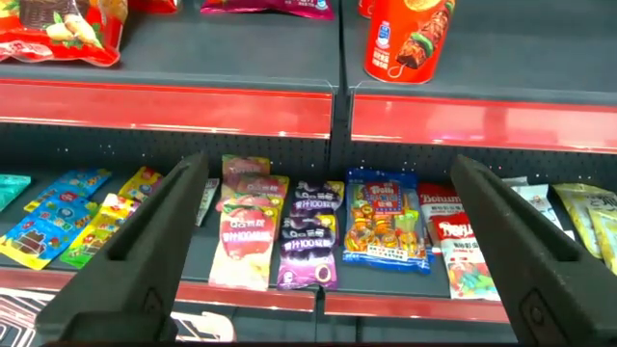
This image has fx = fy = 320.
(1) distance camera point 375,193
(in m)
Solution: 0.676
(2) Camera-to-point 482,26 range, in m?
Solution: 0.367
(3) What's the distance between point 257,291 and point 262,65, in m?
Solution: 0.420
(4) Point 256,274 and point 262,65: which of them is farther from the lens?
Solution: point 256,274
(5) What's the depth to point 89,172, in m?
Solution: 0.748
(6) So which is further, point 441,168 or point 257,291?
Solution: point 441,168
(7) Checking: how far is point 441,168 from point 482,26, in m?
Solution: 0.409
